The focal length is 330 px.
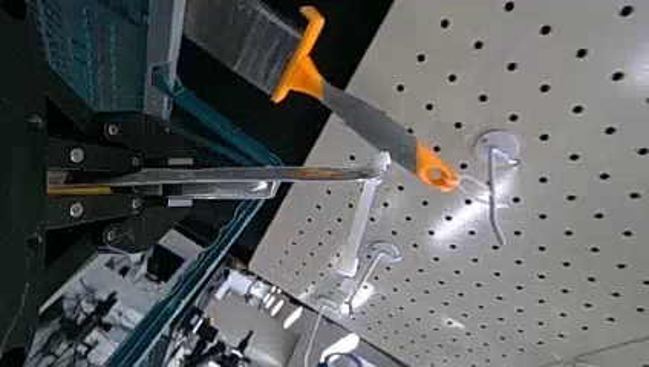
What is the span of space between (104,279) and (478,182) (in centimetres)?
232.0

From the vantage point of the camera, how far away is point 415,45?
25.3cm

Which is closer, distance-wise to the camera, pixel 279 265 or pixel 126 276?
pixel 279 265

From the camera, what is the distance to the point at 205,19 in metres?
0.227

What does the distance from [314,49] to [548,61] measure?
183 mm

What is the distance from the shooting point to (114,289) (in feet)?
6.404

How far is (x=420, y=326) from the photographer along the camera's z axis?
1.522 ft

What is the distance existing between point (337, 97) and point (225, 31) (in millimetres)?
89

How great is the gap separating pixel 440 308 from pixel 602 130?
277 mm

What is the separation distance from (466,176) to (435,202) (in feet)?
0.186

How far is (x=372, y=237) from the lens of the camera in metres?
0.391

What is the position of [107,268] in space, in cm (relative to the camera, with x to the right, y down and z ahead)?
(-134.5, 53.5, 203.6)

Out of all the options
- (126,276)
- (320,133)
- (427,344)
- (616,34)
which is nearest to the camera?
(616,34)

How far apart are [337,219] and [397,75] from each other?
0.610ft

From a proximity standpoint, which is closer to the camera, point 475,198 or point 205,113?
point 205,113

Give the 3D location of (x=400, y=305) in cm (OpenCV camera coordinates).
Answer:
(10.3, 16.8, 45.0)

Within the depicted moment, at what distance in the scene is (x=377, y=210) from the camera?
0.363m

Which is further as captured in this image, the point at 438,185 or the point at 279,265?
the point at 279,265

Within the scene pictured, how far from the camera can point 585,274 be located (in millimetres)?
320

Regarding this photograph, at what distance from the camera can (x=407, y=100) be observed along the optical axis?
0.280 metres

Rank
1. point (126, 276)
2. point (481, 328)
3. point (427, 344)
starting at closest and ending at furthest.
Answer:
1. point (481, 328)
2. point (427, 344)
3. point (126, 276)

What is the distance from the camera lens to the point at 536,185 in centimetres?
28.4

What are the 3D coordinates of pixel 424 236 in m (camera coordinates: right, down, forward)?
(0.109, 0.059, 0.362)
